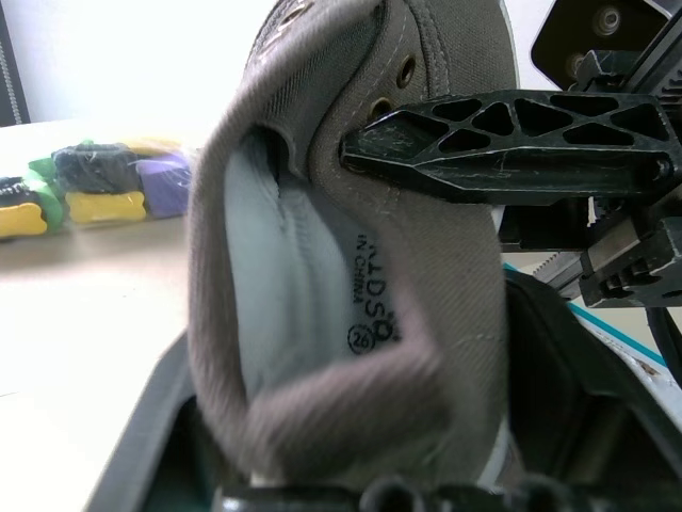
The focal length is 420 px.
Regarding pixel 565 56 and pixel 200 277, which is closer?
pixel 200 277

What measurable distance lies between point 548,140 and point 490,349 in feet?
0.14

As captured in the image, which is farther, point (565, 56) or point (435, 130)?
point (565, 56)

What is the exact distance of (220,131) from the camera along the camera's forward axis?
2.50 inches

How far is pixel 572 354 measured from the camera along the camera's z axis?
6.5 centimetres

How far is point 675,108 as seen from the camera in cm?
9.7

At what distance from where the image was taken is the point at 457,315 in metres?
0.07

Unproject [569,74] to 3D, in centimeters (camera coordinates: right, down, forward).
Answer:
(7.6, -6.0, 13.7)

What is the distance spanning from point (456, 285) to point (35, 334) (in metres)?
0.32

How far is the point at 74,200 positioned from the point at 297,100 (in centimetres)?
39.5

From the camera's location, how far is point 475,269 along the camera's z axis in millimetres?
74

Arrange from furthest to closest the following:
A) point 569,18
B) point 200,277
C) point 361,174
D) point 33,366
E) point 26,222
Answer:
point 26,222 > point 33,366 > point 569,18 > point 361,174 > point 200,277

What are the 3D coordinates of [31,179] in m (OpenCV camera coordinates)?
(-0.264, -0.066, 0.355)

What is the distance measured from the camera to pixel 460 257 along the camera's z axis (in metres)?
0.07

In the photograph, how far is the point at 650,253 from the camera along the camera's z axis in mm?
90

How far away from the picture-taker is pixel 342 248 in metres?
0.09

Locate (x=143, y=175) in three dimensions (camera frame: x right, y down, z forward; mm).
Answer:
(-193, -80, 411)

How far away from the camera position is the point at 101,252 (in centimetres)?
38.2

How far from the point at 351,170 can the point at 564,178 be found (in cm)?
4.3

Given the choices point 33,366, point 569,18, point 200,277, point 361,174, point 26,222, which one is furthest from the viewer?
point 26,222

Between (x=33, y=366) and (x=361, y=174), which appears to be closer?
(x=361, y=174)

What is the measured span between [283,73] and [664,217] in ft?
0.27
